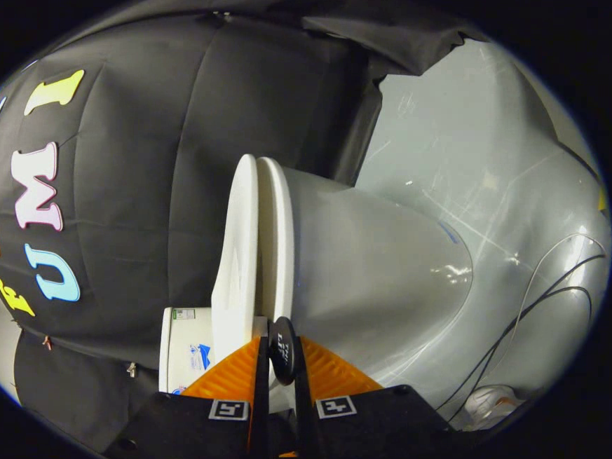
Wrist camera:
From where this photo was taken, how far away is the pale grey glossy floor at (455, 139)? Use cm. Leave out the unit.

39.1

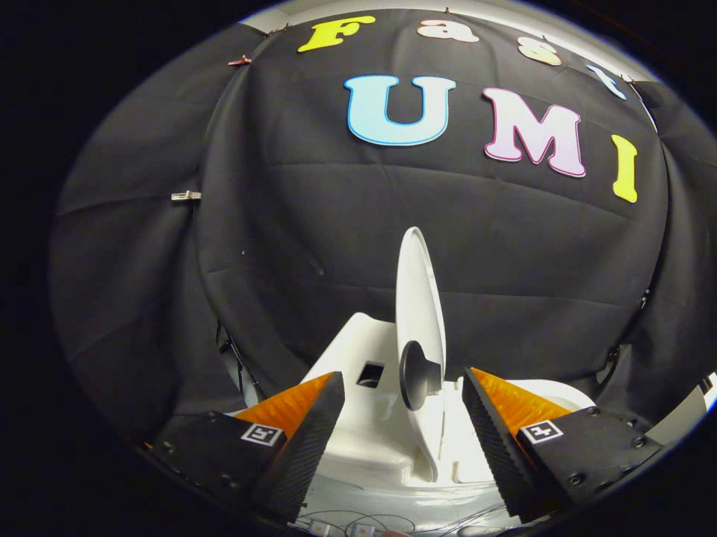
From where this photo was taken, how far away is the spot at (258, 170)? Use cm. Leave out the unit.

68.5

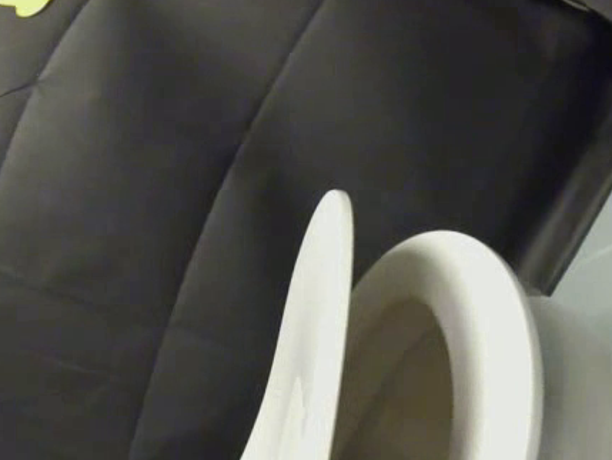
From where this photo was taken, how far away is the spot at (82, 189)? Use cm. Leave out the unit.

66.5

